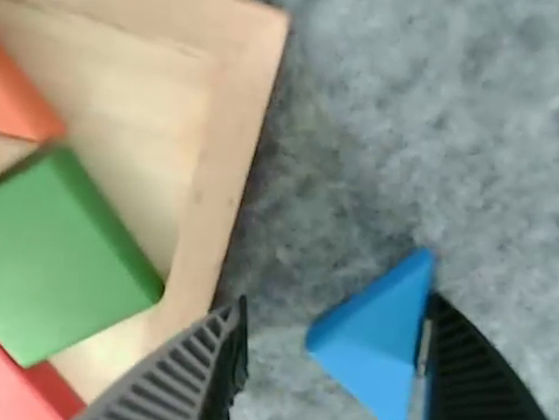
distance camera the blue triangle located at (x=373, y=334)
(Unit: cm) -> 11.0 centimetres
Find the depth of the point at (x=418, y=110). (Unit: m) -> 0.099 metres
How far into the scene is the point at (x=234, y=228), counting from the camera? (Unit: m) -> 0.109 metres
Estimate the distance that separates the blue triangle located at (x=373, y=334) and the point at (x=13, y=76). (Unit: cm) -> 8.2 centimetres
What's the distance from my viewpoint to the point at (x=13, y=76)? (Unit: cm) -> 9.1 centimetres
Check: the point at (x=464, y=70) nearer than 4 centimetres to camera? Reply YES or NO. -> NO
